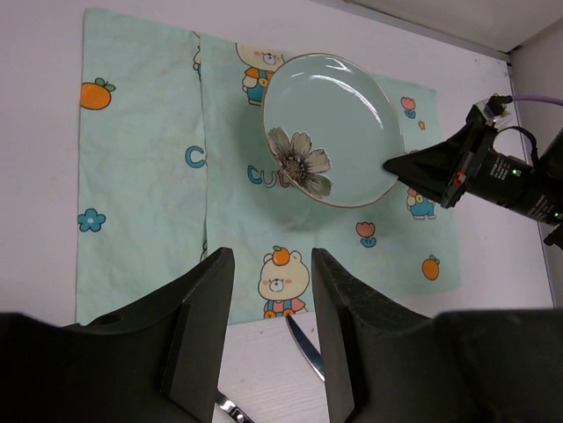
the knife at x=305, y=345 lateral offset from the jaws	right 0.033 meters
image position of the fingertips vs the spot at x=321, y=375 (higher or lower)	higher
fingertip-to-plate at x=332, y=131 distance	0.321 meters
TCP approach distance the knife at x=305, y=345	0.064 meters
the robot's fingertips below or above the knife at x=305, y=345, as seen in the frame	above
